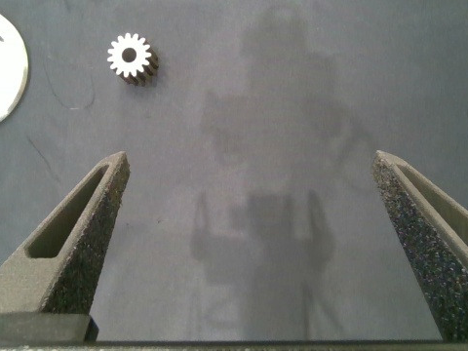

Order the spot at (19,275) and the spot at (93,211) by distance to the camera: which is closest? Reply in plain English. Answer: The spot at (19,275).
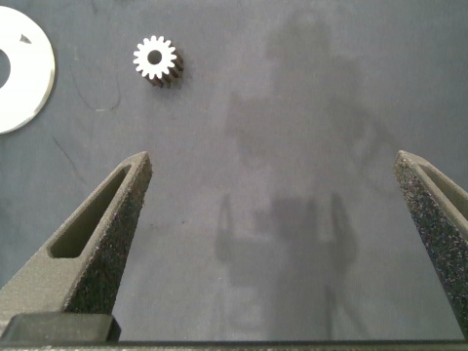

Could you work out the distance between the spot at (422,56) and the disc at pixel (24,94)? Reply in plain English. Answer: That's roughly 40.3 centimeters.
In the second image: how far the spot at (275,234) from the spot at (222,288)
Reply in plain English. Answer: Looks like 7.3 centimeters.
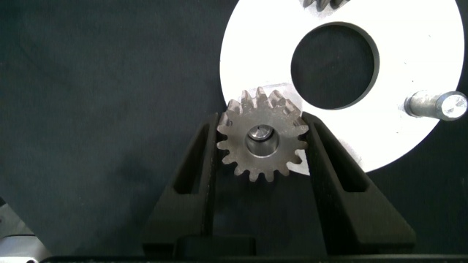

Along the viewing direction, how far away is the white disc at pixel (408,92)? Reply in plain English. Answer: The depth is 13.6 centimeters.
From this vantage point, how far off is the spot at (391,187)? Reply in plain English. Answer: Roughly 15.4 centimeters from the viewpoint.
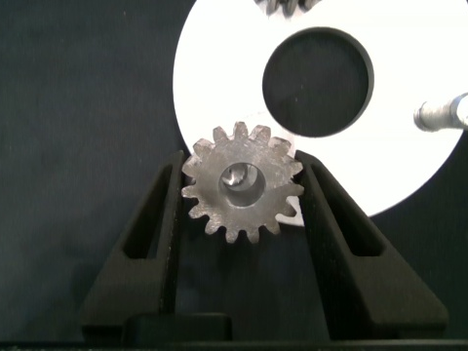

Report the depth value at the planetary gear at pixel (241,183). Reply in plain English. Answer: Estimated at 11.7 centimeters.
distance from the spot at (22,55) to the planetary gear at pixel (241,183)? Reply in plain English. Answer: The distance is about 14.3 centimeters.
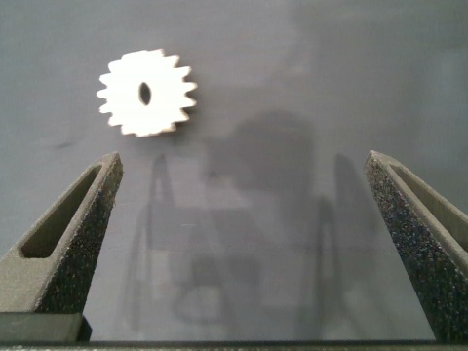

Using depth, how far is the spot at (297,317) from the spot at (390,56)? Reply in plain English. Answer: Roughly 15.4 centimeters in a straight line.
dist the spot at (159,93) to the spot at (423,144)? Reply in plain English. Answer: Around 13.9 centimeters, point to point.
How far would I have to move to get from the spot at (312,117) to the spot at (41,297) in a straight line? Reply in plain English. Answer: 14.9 centimeters or so.
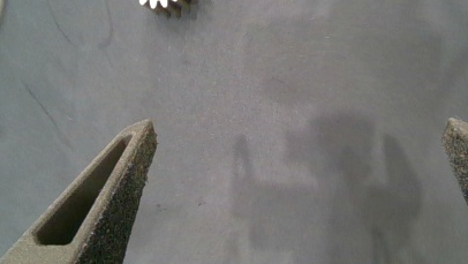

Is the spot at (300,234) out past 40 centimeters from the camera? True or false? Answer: False.
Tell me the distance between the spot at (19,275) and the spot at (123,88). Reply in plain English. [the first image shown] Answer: Looks like 27.6 centimeters.
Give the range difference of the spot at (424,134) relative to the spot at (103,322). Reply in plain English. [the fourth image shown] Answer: It's 8.8 centimeters farther away.
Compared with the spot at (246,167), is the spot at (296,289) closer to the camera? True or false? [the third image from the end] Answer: False.
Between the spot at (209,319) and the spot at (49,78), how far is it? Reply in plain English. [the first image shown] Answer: roughly 29.2 centimeters
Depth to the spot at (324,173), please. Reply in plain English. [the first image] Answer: Roughly 30.1 centimeters.
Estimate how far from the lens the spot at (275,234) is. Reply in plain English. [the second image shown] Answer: Approximately 30.2 centimeters.
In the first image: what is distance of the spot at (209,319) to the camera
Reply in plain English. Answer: Its depth is about 30.2 centimeters.
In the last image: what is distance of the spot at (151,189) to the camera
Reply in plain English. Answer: About 28.7 centimeters from the camera.
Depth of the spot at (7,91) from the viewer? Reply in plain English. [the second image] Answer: It's roughly 34.0 centimeters from the lens.
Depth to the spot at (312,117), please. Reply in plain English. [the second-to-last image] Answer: That's 17.4 centimeters.
